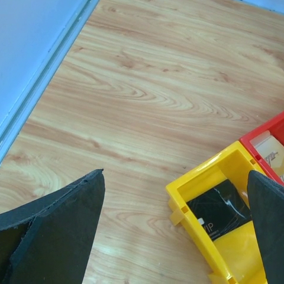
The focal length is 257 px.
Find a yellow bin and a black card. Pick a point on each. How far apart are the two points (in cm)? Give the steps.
Yellow bin: pixel (233, 251), depth ≈ 35.1 cm
Black card: pixel (219, 209), depth ≈ 36.8 cm
Offset in the image plane ≈ 5.7 cm
Depth offset = 36.8 − 35.1 = 1.7 cm
Total distance = √(offset in the image plane² + depth offset²) = √(5.7² + 1.7²) = 5.9 cm
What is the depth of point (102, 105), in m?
0.422
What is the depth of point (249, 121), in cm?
45.2
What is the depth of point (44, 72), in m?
0.443
